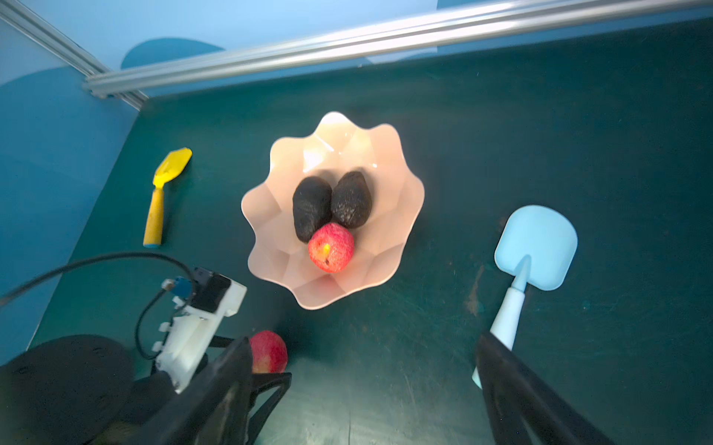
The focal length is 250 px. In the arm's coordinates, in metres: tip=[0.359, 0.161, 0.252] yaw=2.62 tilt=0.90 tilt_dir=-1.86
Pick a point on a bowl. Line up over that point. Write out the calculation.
Bowl: at (408, 185)
Spot straight below the gripper: (412, 342)
Offset right in the image ≈ 0.013 m
Offset up in the image ≈ 0.174 m
Image right, in the arm's axes = (cos(yaw), sin(yaw)) = (cos(2.62), sin(2.62)) = (-0.867, 0.498)
Image up, in the arm's axes = (-sin(yaw), cos(yaw)) = (-0.498, -0.867)
Move = offset right * image right + offset up * image up = 0.013 * (-0.867, 0.498) + 0.174 * (-0.498, -0.867) = (-0.098, -0.144) m
Target = tip + move = (0.359, 0.161) + (-0.098, -0.144) = (0.261, 0.017) m
Length of the move = sqrt((-0.098)^2 + (-0.144)^2) = 0.174 m
Lined up already (within 0.02 m)? 0.174 >= 0.02, so no
